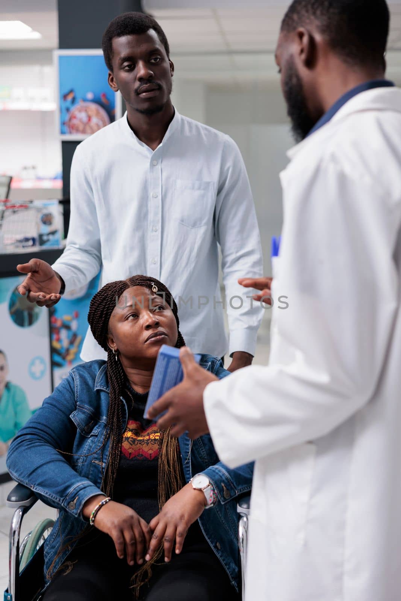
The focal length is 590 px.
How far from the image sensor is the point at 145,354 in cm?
158

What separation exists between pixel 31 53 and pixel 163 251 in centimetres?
624

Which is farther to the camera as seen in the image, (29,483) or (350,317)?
(29,483)

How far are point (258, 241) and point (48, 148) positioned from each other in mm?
6167

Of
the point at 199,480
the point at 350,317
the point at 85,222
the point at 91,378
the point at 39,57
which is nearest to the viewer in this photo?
the point at 350,317

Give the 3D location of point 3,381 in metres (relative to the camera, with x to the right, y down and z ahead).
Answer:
(-1.00, 0.41, 3.01)

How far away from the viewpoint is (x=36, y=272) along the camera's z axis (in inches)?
67.4

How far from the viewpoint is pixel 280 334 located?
0.80 metres

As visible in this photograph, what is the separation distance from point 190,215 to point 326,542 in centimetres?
123

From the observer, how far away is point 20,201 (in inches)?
140

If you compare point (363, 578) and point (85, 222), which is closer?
point (363, 578)

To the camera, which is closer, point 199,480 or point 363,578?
point 363,578

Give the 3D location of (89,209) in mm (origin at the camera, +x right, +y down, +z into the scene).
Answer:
(-376, -308, 2010)

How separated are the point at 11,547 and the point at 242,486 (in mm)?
551

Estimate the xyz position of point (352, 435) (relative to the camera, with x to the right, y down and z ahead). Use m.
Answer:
(0.21, 0.19, 0.83)

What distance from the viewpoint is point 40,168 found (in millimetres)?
7539

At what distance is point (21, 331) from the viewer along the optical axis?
3084mm

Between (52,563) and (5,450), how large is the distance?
1.74 m

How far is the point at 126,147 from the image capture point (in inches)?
76.0

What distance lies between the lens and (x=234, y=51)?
6020 millimetres

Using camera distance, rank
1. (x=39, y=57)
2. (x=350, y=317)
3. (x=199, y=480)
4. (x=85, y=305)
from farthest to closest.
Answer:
(x=39, y=57), (x=85, y=305), (x=199, y=480), (x=350, y=317)

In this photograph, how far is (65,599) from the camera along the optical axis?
1.26 meters

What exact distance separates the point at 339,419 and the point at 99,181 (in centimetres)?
136
